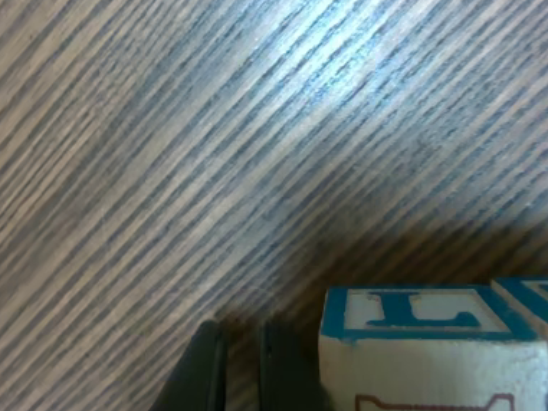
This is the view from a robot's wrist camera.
**Question:** Give the lateral move that would center the gripper on the block @ (436, 367). (Unit: inches) Answer in a sentence.
**Answer:** Taken left-right from the claw, the block @ (436, 367) is located 1.1 in to the right.

**Question:** What's the camera depth reading for the block @ (436, 367) (inches)? Answer in a sentence.
**Answer:** The depth at the block @ (436, 367) is 2.5 in.

